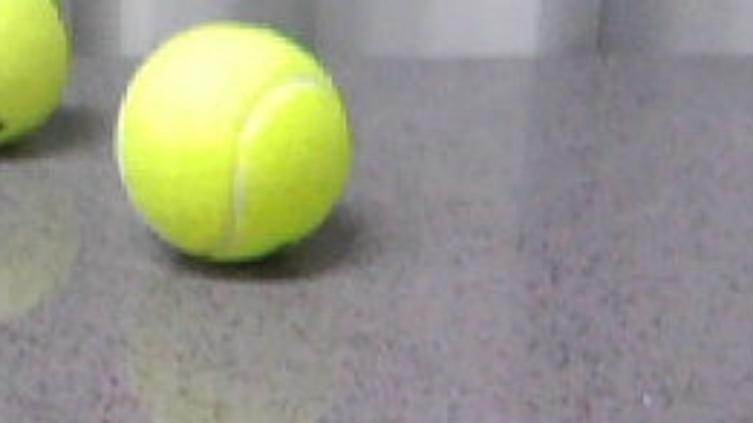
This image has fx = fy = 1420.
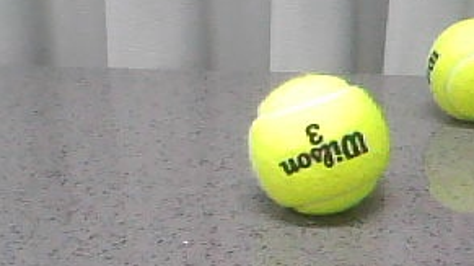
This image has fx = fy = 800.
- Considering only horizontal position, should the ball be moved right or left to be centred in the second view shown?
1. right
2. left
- 2
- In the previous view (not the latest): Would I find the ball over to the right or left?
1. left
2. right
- 1
